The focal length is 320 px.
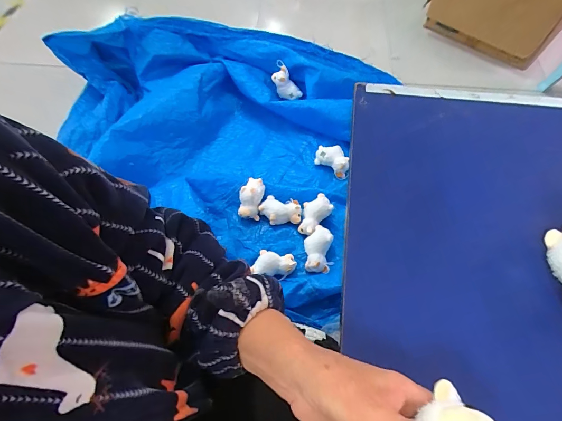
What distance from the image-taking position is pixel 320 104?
1044 millimetres

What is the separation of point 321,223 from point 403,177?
53.9 centimetres

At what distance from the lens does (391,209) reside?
1.228ft

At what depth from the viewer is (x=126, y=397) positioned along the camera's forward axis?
8.30 inches

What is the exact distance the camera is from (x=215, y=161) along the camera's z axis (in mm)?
1044

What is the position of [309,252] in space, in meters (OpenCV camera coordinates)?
(0.076, 0.115, 0.857)

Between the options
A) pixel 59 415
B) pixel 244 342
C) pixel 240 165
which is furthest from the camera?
pixel 240 165

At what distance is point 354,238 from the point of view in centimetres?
35.3

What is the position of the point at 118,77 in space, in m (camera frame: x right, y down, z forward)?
(-0.551, -0.451, 1.072)

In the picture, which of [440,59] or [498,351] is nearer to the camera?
[498,351]

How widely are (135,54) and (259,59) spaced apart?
16.24 inches

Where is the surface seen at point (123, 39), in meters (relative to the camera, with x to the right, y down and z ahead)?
(-0.514, -0.557, 1.033)

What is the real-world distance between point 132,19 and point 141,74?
18.8 cm

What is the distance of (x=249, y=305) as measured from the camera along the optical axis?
262 mm

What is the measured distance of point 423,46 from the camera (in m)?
1.503

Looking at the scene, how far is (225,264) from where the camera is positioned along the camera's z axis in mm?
304

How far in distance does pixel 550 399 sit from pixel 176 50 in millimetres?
1180

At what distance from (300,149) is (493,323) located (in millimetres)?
863

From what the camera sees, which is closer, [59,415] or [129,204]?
[59,415]

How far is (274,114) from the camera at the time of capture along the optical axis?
3.571ft

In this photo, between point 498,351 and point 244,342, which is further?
point 498,351

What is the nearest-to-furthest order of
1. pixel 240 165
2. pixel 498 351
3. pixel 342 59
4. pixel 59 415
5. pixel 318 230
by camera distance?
pixel 59 415 < pixel 498 351 < pixel 318 230 < pixel 240 165 < pixel 342 59

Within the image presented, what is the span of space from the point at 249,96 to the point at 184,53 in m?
0.254
